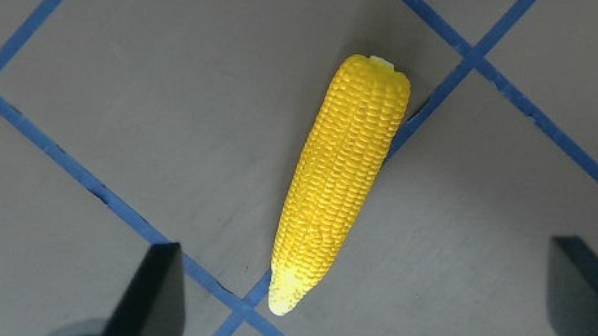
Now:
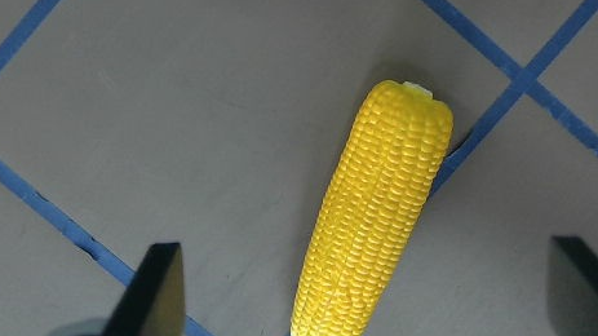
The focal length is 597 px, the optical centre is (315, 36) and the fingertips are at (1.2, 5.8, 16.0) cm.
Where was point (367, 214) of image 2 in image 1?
[336, 164]
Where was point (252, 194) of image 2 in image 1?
[241, 149]
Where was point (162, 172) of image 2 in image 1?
[164, 130]
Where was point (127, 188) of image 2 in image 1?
[134, 142]
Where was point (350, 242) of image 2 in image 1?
[322, 187]
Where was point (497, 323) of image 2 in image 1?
[447, 263]
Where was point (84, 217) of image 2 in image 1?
[97, 167]
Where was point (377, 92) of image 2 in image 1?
[348, 63]
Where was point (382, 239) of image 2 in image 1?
[349, 185]
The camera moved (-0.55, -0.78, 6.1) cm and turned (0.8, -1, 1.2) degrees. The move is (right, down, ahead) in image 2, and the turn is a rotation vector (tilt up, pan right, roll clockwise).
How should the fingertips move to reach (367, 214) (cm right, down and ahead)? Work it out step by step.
Same point in image 1: (336, 164)
Lens distortion: small
Corrected for the turn = (336, 164) rotated by (-0.8, 1, -1.2) degrees = (349, 172)
Disparity in y = 172 − 214 = -42 px
Pixels from centre = 172 − 36 = 136 px
Depth = (focal length × move down − pixels from centre × move ahead) ÷ disparity = (597 × (-0.78) − 136 × 6.1) ÷ (-42) = (-465.66 − 829.6) ÷ (-42) = -1295.26 ÷ (-42) = 30.8 cm
Right of the camera = (x − centre x) × depth ÷ focal length = (367 − 315) × 30.8 ÷ 597 = 2.7 cm
Down from the camera = (y − centre y) × depth ÷ focal length = (214 − 36) × 30.8 ÷ 597 = 9.2 cm
Offset = (right, down, depth) − fingertips = (2.7, 9.2, 30.8) − (1.2, 5.8, 16.0) = (1.5, 3.4, 14.8) cm
Would the fingertips close on that exact spot? no
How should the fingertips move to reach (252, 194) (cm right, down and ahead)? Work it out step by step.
Same point in image 1: (241, 149)
Lens distortion: small
Corrected for the turn = (241, 149) rotated by (-0.8, 1, -1.2) degrees = (254, 159)
Disparity in y = 159 − 194 = -35 px
Pixels from centre = 159 − 36 = 123 px
Depth = (focal length × move down − pixels from centre × move ahead) ÷ disparity = (597 × (-0.78) − 123 × 6.1) ÷ (-35) = (-465.66 − 750.3) ÷ (-35) = -1215.96 ÷ (-35) = 34.7 cm
Right of the camera = (x − centre x) × depth ÷ focal length = (252 − 315) × 34.7 ÷ 597 = -3.7 cm
Down from the camera = (y − centre y) × depth ÷ focal length = (194 − 36) × 34.7 ÷ 597 = 9.2 cm
Offset = (right, down, depth) − fingertips = (-3.7, 9.2, 34.7) − (1.2, 5.8, 16.0) = (-4.9, 3.4, 18.7) cm
Would the fingertips close on that exact spot? no
